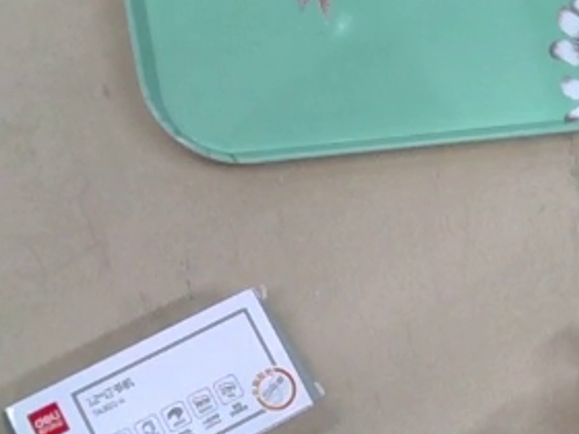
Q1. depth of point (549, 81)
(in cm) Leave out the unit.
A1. 46.8

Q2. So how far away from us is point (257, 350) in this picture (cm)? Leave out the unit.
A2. 35.7

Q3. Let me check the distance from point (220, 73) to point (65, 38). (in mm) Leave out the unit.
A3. 74

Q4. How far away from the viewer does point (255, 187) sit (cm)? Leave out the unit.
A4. 41.8

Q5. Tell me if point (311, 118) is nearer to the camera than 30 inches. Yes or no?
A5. Yes.

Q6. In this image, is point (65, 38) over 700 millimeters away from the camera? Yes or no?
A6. No.

